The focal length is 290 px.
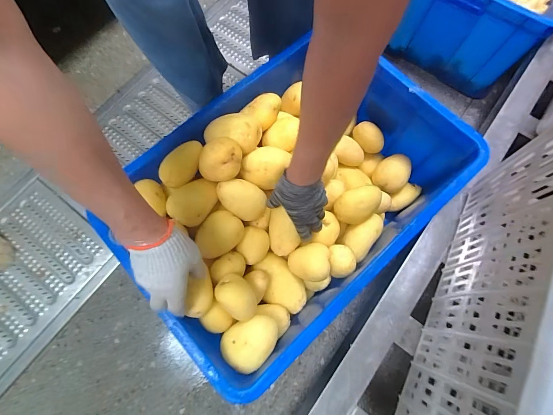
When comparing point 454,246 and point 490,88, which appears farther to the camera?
point 490,88

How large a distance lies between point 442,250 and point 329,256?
19.0cm

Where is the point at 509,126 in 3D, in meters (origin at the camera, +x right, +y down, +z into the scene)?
(0.475, -0.165, 0.611)

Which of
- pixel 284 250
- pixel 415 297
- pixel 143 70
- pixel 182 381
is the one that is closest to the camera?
pixel 415 297

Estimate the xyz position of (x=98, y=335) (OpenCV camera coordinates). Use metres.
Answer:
(-0.404, 0.289, 0.642)

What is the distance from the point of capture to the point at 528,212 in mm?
328

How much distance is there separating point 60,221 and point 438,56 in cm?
111.1

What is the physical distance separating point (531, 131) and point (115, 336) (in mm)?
979

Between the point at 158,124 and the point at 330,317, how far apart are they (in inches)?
27.14

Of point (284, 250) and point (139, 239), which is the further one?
point (284, 250)

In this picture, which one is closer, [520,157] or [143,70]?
[520,157]

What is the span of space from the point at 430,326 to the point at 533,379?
0.266 meters

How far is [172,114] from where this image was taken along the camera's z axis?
32.14 inches

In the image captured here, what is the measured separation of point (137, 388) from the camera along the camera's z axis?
61.1cm

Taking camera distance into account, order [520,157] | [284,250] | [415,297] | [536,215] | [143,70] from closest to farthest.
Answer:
[536,215], [520,157], [415,297], [284,250], [143,70]

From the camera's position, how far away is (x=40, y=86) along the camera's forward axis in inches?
8.86

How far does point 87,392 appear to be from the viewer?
1.998ft

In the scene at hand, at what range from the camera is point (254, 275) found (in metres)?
0.511

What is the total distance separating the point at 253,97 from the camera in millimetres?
588

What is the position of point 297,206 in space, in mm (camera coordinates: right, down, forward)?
(32, -1, 462)

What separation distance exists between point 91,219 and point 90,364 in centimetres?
37.9

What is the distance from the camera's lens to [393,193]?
2.122 feet

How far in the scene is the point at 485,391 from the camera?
0.881 feet
